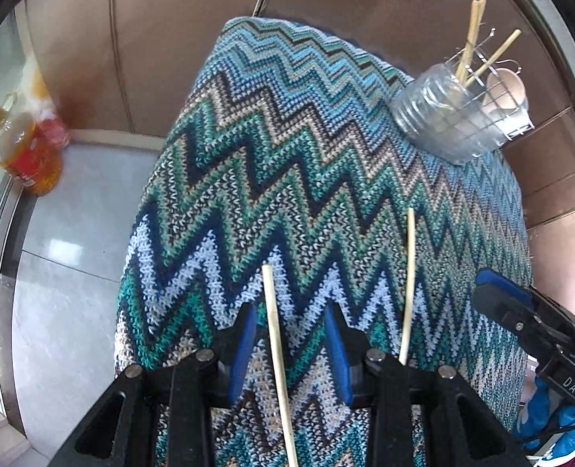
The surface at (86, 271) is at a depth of 0.473 metres.
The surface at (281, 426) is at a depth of 0.116 metres.
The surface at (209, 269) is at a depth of 0.133 metres.
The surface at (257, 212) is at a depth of 0.151 metres.
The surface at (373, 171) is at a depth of 0.195 metres.
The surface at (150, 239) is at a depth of 0.124 metres.
